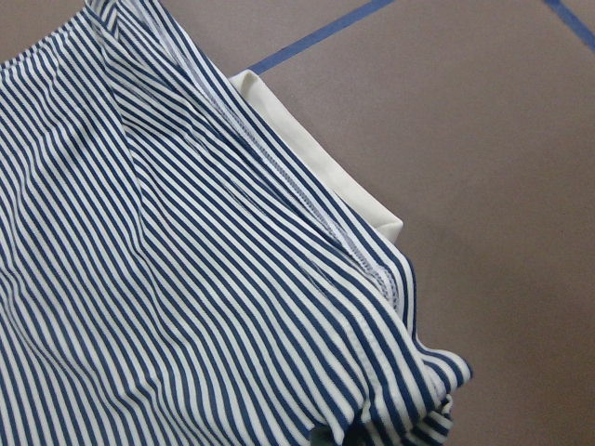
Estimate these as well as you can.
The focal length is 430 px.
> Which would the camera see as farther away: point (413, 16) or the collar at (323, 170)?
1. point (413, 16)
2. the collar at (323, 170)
1
